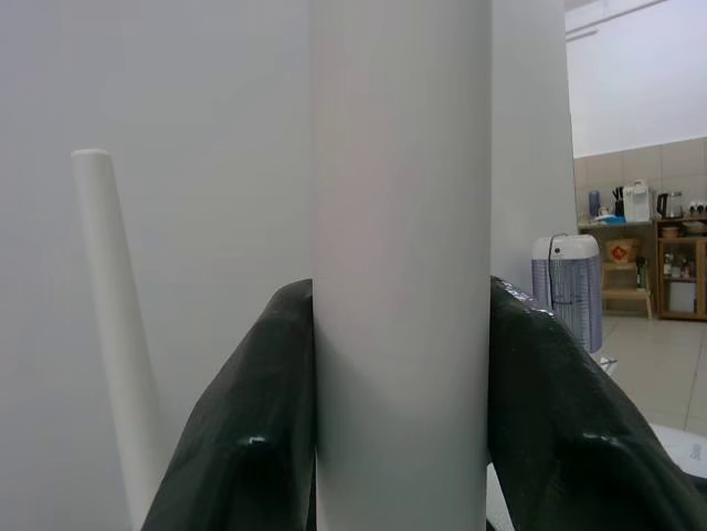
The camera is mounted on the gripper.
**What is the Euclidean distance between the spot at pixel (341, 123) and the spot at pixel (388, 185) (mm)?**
12

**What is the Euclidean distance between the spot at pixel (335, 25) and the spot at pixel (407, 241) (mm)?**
35

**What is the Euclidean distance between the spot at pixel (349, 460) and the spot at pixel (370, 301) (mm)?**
28

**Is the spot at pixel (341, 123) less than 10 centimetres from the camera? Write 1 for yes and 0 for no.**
1

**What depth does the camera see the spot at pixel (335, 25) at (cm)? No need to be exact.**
7

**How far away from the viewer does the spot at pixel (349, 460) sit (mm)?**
74

